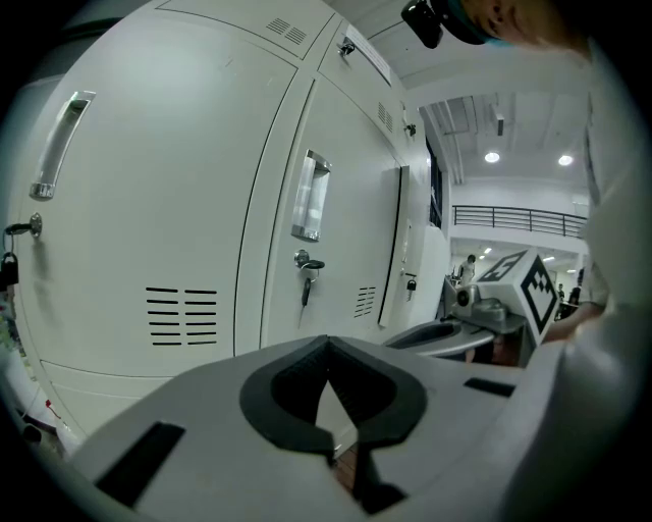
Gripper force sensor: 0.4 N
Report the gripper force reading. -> 0.4 N
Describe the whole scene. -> A wide fisheye view shows pale lockers with metal handles, vents and locks on the left, with a gripper in the foreground. On the right, a person leans into view near a white block with black-and-white marker patterns. Behind them is a bright, high-ceilinged indoor space with ceiling lights and an upper-level railing.
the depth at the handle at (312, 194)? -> Looks like 17.9cm.
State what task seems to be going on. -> The gripper seems to be held near the lockers, perhaps to open or close one of the doors, though the photo doesn't make this certain.
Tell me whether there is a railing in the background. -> Yes, a dark railing runs along an upper level in the background.
